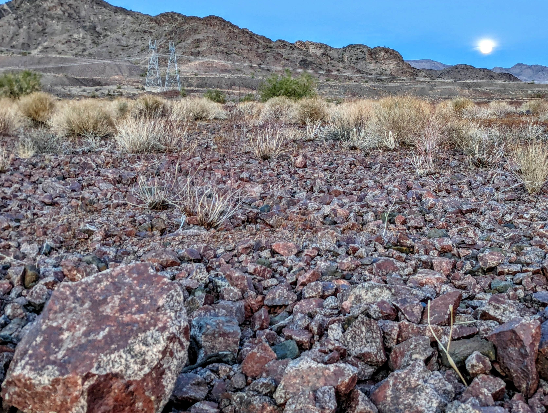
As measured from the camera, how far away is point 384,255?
3549 mm

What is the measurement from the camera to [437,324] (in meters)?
2.51

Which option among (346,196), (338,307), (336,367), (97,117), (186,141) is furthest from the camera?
(97,117)

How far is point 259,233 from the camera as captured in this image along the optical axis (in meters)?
4.14

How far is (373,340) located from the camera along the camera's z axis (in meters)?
2.38

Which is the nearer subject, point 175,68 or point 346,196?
point 346,196

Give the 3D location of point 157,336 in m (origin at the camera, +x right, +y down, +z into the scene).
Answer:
(-0.43, 0.48, 1.86)

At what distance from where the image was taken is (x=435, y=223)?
4.27m

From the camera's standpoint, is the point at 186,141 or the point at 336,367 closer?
the point at 336,367

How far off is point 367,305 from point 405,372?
621 mm

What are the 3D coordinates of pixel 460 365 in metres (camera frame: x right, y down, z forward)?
(0.85, 0.72, 2.22)

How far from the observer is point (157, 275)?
6.84 ft

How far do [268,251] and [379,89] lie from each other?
61537 mm

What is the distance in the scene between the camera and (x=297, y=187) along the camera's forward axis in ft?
19.0

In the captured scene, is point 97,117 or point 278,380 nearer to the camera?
point 278,380

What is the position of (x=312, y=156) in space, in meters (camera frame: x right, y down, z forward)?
(0.61, -0.80, 7.80)

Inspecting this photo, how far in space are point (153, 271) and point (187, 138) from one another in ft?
26.1

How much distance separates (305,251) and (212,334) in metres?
1.27

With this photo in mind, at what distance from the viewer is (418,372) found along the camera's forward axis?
2.06 metres

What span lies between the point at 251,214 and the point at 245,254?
38.5 inches

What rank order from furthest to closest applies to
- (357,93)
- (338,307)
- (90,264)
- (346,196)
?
(357,93) > (346,196) > (90,264) > (338,307)

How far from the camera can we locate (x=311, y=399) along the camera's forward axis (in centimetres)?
185

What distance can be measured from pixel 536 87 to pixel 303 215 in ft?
265
